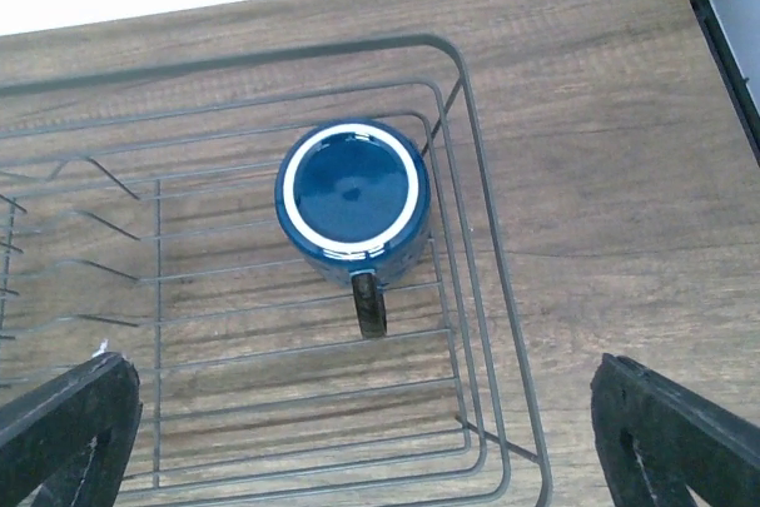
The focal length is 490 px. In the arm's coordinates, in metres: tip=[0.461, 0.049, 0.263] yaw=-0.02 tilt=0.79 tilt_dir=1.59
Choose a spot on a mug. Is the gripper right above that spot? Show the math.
Mug: pixel (352, 180)
Where the gripper would land: (378, 389)
Error right in the picture ≈ -0.011 m
Error up in the picture ≈ 0.102 m
Picture right, in the arm's axes = (cos(yaw), sin(yaw)) = (cos(-0.02), sin(-0.02)) = (1.000, -0.020)
Picture up, in the arm's axes = (-sin(yaw), cos(yaw)) = (0.020, 1.000)
Move = error right × picture right + error up × picture up = -0.011 × (1.000, -0.020) + 0.102 × (0.020, 1.000) = (-0.009, 0.102) m
Target = tip + move = (0.461, 0.049) + (-0.009, 0.102) = (0.452, 0.151) m
Distance to move = √((-0.009)² + 0.102²) = 0.102 m
Lined up (within 0.02 m)? 0.102 ≥ 0.02, so no
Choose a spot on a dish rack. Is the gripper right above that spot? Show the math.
Dish rack: pixel (118, 228)
Where the gripper would land: (378, 389)
Error right in the picture ≈ -0.191 m
Error up in the picture ≈ 0.111 m
Picture right, in the arm's axes = (cos(yaw), sin(yaw)) = (cos(-0.02), sin(-0.02)) = (1.000, -0.020)
Picture up, in the arm's axes = (-sin(yaw), cos(yaw)) = (0.020, 1.000)
Move = error right × picture right + error up × picture up = -0.191 × (1.000, -0.020) + 0.111 × (0.020, 1.000) = (-0.189, 0.115) m
Target = tip + move = (0.461, 0.049) + (-0.189, 0.115) = (0.272, 0.164) m
Distance to move = √((-0.189)² + 0.115²) = 0.221 m
Lined up (within 0.02 m)? 0.221 ≥ 0.02, so no
